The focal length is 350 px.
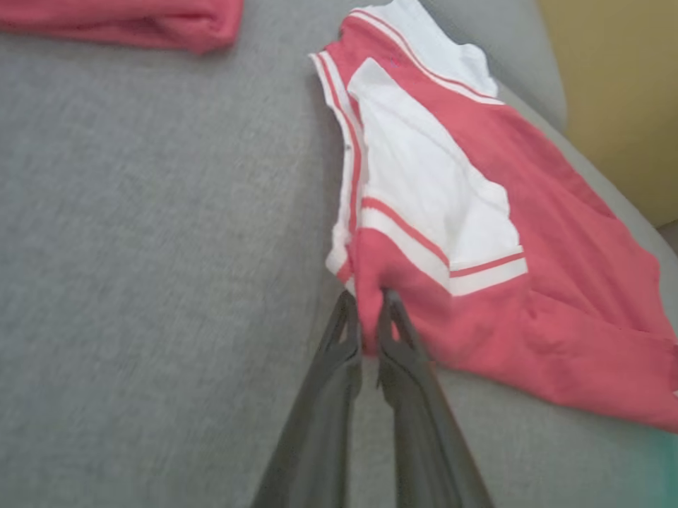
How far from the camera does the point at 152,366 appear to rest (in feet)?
0.40

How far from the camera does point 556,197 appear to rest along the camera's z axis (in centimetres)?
28.0

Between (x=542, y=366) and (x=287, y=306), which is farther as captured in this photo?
(x=542, y=366)

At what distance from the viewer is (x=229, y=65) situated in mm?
177

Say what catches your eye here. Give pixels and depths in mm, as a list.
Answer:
- yellow cushion (665,91): 538 mm

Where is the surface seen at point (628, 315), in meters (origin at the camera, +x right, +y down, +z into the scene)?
(0.248, 0.052, 0.268)

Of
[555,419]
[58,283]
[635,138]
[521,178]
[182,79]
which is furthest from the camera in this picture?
[635,138]

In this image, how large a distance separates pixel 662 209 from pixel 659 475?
652 mm

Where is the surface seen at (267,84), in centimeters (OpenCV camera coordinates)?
(-3.7, -8.8, 18.4)

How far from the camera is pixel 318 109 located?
194 millimetres

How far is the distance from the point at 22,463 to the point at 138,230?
0.08 metres

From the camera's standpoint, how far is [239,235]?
0.15 metres

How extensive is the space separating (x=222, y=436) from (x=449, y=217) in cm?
14.5

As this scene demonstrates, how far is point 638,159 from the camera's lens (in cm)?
58.7

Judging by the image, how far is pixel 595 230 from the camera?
0.30m

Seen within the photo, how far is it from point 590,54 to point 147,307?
955 mm

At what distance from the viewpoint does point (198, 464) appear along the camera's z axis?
0.391 feet
